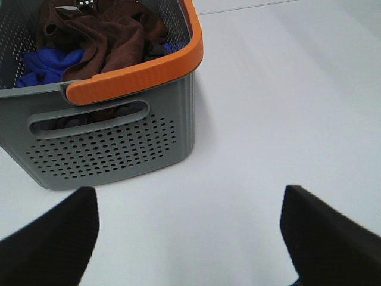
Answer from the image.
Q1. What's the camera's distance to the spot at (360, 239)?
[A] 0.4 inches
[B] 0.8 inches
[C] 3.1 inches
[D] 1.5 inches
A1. [C] 3.1 inches

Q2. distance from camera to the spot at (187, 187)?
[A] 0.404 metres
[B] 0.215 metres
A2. [A] 0.404 metres

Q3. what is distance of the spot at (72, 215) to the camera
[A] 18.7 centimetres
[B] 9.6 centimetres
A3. [B] 9.6 centimetres

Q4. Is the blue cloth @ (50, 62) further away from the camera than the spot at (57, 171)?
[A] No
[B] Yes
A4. [B] Yes

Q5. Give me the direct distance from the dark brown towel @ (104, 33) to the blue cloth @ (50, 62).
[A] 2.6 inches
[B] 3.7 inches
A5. [B] 3.7 inches

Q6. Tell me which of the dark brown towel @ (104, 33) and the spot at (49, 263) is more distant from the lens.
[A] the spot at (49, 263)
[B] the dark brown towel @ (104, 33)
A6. [B] the dark brown towel @ (104, 33)

